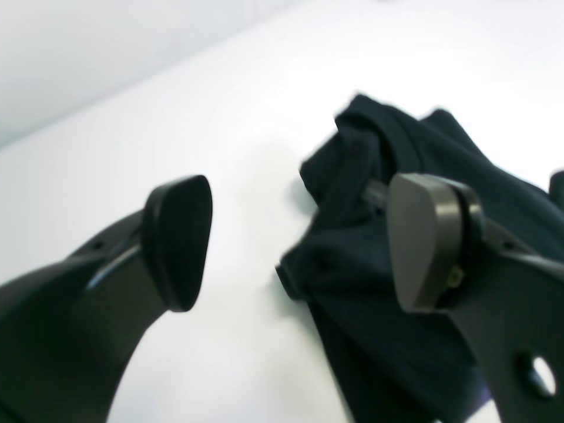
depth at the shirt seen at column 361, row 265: 222 millimetres
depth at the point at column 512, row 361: 63 millimetres
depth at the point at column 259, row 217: 316 millimetres
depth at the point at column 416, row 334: 215 millimetres
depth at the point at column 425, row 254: 76 millimetres
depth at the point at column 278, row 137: 363 millimetres
